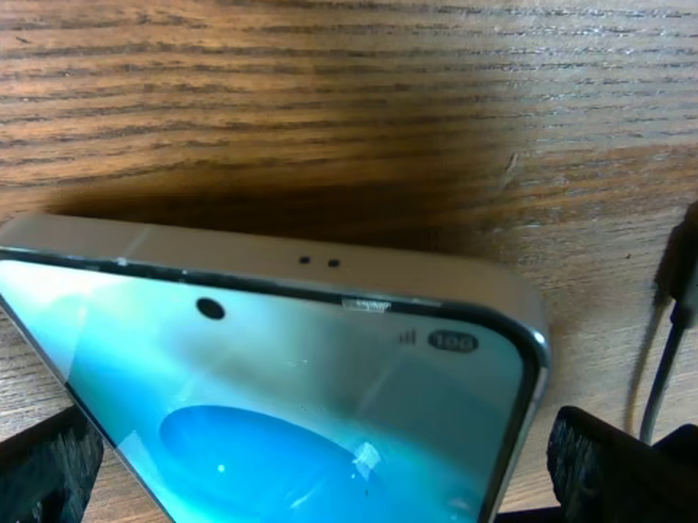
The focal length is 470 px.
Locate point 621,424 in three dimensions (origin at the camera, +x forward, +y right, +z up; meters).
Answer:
(0.190, 0.108, -0.065)

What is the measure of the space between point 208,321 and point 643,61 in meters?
0.090

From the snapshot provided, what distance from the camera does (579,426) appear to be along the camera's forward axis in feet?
0.285

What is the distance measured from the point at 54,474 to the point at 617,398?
6.93 inches

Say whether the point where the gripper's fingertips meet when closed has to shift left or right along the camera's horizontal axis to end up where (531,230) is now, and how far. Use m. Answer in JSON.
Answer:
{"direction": "right", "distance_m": 0.045}

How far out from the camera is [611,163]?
0.333 ft

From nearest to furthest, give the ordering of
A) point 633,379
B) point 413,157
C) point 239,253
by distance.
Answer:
point 239,253 → point 413,157 → point 633,379

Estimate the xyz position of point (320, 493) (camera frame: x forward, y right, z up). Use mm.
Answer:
(86, -5, -43)

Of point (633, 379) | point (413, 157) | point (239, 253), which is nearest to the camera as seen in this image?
point (239, 253)

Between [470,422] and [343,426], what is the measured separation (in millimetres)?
19

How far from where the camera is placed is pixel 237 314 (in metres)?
0.060

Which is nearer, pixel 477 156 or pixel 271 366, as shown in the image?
pixel 271 366

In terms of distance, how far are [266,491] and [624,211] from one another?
0.100 meters

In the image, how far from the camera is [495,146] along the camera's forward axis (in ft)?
0.291

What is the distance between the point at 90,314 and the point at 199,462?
0.124ft

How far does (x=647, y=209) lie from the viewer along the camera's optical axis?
11.5cm

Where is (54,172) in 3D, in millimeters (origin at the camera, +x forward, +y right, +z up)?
(66, -43, 13)

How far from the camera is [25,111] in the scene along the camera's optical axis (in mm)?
60

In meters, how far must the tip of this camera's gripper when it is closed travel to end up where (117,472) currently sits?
0.055

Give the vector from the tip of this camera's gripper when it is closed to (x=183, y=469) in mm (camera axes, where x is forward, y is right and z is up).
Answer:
(-6, -27, -6)

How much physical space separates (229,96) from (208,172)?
1.2cm

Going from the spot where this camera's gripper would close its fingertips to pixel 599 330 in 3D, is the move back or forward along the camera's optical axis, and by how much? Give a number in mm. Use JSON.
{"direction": "forward", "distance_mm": 46}

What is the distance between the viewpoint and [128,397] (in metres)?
0.076

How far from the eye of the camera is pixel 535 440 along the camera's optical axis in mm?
173

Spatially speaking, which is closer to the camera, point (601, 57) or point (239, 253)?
point (239, 253)

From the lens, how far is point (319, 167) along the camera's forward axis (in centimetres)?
7.9
